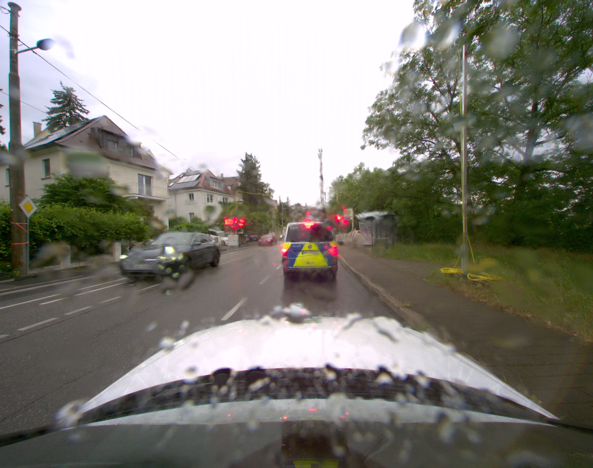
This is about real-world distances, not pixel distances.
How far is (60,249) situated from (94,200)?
6.00 m

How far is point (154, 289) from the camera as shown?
618cm

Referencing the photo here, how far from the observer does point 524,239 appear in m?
12.4

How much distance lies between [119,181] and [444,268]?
2528cm

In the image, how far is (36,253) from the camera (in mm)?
8736

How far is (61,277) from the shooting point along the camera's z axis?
7.86m

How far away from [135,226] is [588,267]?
20.1m

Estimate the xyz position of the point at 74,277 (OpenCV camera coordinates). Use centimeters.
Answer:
(-794, 157, 780)

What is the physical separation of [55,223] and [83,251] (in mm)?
1938

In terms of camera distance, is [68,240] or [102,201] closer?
[68,240]

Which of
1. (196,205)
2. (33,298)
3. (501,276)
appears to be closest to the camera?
(501,276)

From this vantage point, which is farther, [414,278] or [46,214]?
[46,214]

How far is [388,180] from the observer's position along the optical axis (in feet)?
41.6

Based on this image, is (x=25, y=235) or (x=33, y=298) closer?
(x=33, y=298)

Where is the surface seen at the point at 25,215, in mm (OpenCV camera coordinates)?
(-9707, -588, 7831)

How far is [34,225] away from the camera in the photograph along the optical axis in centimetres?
836

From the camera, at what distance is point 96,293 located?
5820mm

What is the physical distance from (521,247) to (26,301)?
61.5 feet

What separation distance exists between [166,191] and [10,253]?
57.3 ft

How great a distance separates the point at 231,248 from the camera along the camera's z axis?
75.5ft

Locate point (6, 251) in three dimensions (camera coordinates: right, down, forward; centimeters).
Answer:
(-993, 64, 749)

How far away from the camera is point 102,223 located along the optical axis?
35.9ft

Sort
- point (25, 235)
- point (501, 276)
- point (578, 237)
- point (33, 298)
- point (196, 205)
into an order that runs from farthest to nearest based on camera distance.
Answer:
point (196, 205) > point (578, 237) > point (25, 235) > point (33, 298) > point (501, 276)
